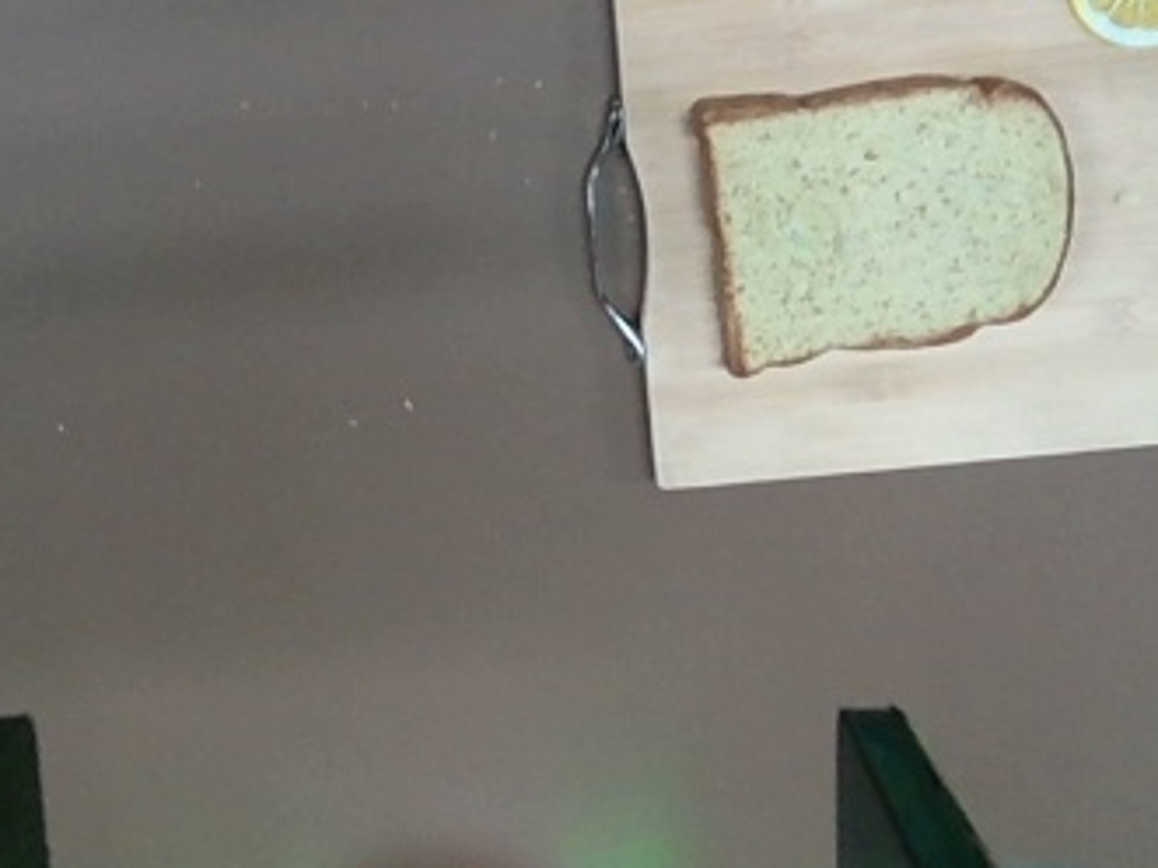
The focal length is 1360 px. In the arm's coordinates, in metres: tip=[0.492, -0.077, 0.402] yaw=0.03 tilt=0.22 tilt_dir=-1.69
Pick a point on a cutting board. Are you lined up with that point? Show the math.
Cutting board: pixel (799, 8)
Where the gripper would land: (527, 58)
Error right in the image ≈ 0.108 m
Error up in the image ≈ 0.020 m
Image right, in the arm's axes = (cos(yaw), sin(yaw)) = (cos(0.03), sin(0.03)) = (1.000, 0.030)
Image up, in the arm's axes = (-sin(yaw), cos(yaw)) = (-0.030, 1.000)
Move = error right * image right + error up * image up = 0.108 * (1.000, 0.030) + 0.020 * (-0.030, 1.000) = (0.107, 0.023) m
Target = tip + move = (0.492, -0.077) + (0.107, 0.023) = (0.599, -0.054) m
Distance to move = sqrt(0.107^2 + 0.023^2) = 0.109 m
Lined up (within 0.02 m)? 0.109 >= 0.02, so no
